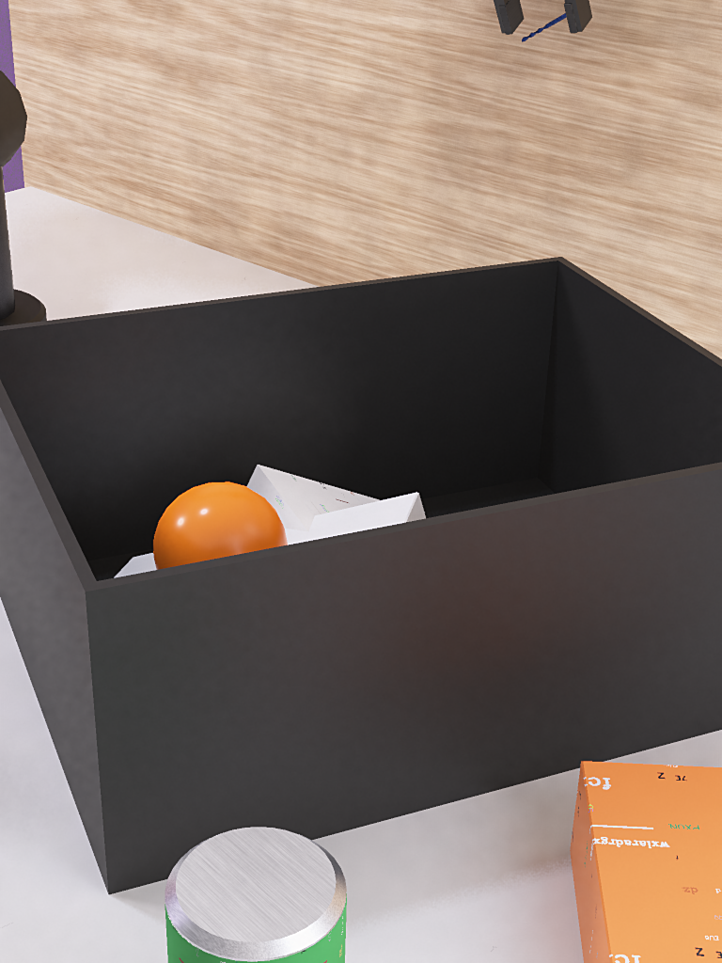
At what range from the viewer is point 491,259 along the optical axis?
124.3cm

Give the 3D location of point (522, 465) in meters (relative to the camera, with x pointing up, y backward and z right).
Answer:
(0.012, -1.045, 0.117)

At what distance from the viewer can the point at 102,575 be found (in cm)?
92.4

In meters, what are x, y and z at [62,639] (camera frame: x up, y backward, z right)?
(-0.075, -0.683, -0.142)

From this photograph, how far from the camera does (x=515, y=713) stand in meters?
0.734

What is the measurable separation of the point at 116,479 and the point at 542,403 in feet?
1.018

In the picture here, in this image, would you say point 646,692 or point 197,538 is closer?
point 197,538

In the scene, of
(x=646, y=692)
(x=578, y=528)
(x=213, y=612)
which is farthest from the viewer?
(x=646, y=692)

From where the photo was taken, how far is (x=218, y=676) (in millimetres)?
648

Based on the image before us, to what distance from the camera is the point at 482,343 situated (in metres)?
0.983

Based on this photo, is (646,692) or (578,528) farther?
(646,692)

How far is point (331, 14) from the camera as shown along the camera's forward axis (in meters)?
1.269

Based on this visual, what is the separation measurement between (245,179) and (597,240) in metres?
0.406

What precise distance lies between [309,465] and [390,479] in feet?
0.211

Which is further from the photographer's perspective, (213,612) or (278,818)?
(278,818)

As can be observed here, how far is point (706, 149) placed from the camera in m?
1.072

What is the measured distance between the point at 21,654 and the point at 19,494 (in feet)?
0.480

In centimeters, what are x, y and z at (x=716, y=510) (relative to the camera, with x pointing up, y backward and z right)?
(-1.4, -72.5, 17.9)

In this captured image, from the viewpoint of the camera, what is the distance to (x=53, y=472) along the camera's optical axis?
0.899 meters

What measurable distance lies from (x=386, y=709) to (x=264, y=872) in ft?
0.592

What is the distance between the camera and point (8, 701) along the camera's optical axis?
811 millimetres

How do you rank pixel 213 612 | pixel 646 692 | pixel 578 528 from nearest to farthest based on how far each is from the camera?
pixel 213 612
pixel 578 528
pixel 646 692
